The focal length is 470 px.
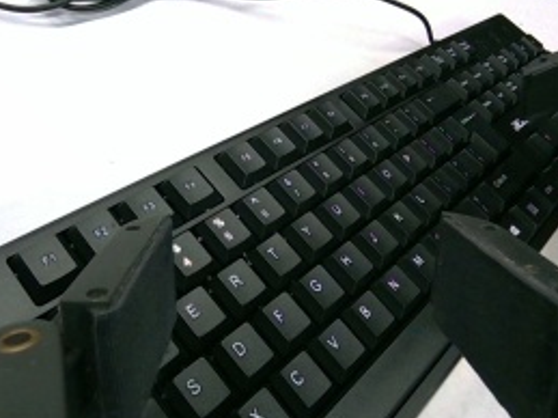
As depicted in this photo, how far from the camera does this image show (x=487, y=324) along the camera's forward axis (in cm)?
8.6

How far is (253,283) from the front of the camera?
163 mm

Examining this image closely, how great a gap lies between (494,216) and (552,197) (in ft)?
0.157

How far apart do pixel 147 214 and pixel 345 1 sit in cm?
25.7

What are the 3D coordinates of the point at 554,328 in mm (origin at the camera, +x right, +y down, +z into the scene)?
(41, 18, 70)

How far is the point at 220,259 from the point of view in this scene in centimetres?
16.8

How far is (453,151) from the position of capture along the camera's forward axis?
0.249 metres

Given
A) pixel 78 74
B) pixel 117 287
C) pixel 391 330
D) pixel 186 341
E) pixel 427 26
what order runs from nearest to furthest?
1. pixel 117 287
2. pixel 186 341
3. pixel 391 330
4. pixel 78 74
5. pixel 427 26

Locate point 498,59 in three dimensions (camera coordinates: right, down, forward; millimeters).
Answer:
(148, -101, 319)

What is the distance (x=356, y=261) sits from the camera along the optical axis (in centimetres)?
18.3

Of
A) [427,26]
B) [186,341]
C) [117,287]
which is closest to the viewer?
[117,287]

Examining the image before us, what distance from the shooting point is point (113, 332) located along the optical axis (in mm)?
67

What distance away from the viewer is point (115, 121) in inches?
8.38

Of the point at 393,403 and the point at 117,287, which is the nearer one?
the point at 117,287

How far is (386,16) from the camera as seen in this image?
0.352 m

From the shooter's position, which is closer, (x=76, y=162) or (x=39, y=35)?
(x=76, y=162)

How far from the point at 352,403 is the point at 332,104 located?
14.0 centimetres

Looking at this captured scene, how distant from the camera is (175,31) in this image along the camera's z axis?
264mm

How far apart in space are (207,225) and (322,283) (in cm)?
4.7

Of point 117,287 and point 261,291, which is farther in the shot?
point 261,291

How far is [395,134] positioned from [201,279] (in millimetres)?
129

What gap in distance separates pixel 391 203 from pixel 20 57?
18.6cm

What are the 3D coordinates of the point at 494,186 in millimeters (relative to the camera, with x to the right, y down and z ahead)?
(110, -12, 241)
